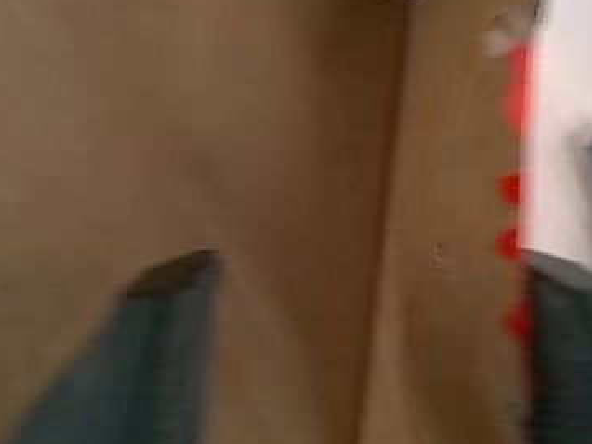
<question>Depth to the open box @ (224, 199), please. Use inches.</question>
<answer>5.4</answer>
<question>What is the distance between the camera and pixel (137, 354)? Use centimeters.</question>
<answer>7.1</answer>
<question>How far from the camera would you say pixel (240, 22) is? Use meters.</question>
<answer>0.148</answer>
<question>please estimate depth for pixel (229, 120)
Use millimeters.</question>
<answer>143</answer>
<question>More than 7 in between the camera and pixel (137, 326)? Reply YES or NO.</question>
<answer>NO</answer>
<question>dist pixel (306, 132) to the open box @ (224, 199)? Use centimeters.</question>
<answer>2.5</answer>
